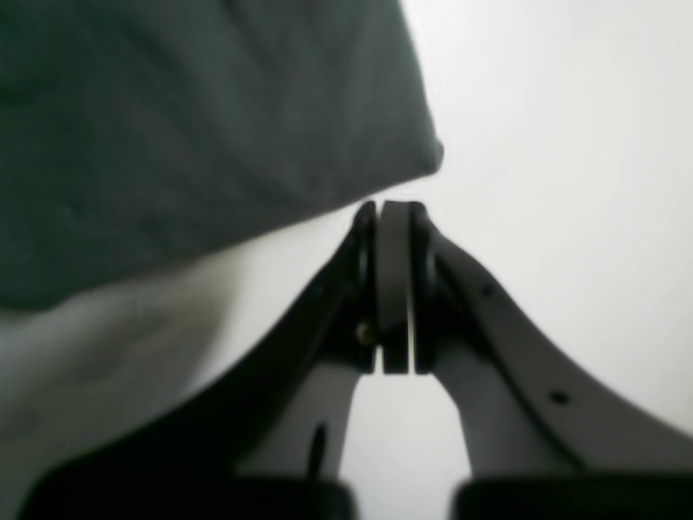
Prompt: how far away is the point at (530, 154) from the camera in this shot
Response: I'd say 22.1 cm.

Prompt: how far away is the point at (368, 220) from the camera in this shot
Response: I'd say 10.5 cm.

Prompt: how far away is the point at (528, 80) from the camera in this shot
Response: I'd say 20.7 cm.

Prompt: how far away is the point at (484, 201) from the camera in this shot
Response: I'd say 22.2 cm.

